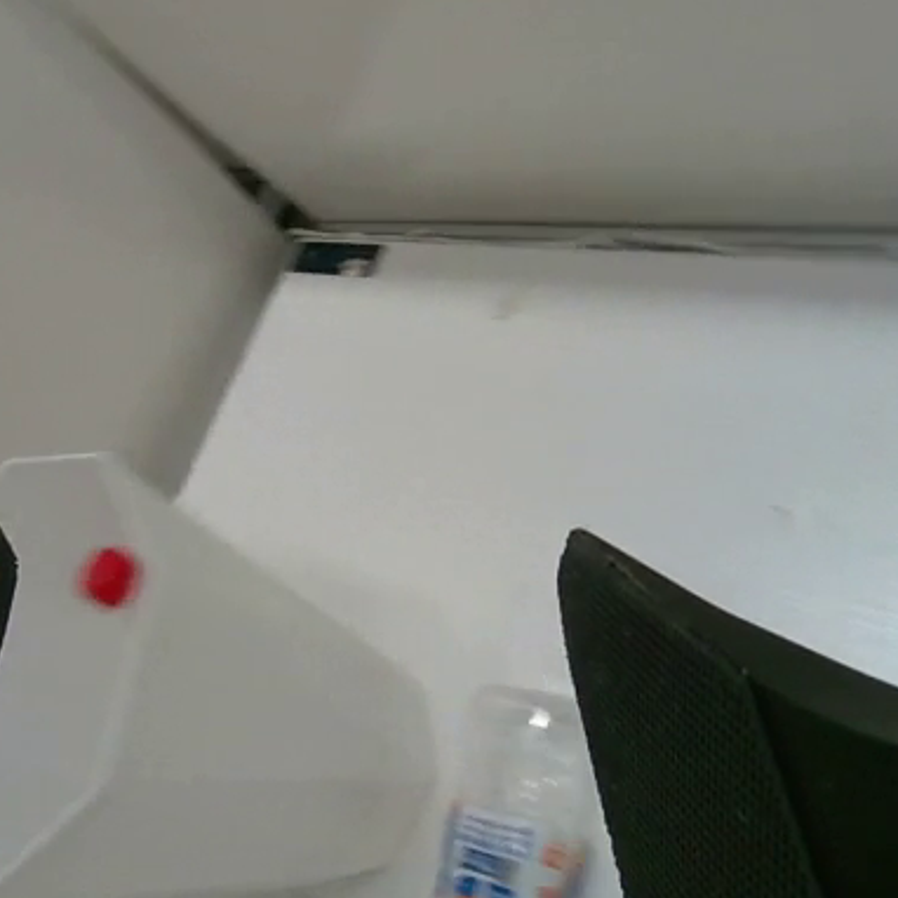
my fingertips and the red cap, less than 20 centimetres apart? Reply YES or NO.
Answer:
NO
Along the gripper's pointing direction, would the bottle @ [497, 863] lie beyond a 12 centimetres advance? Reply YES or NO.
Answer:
NO
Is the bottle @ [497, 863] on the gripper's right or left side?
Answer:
Right
